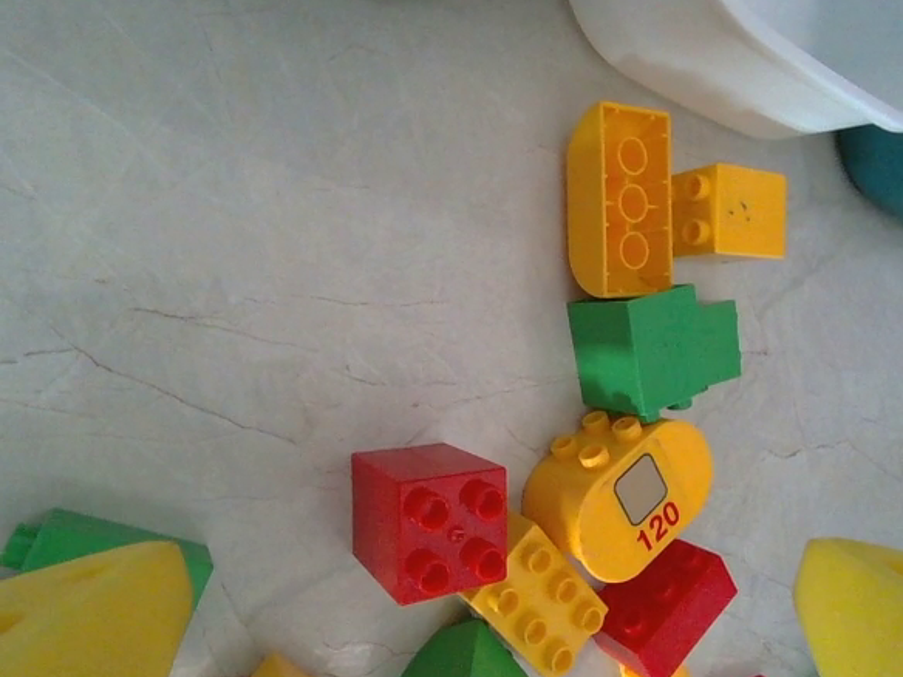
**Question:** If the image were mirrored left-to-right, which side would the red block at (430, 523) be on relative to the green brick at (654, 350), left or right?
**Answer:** right

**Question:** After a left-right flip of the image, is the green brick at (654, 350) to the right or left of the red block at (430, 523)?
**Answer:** left

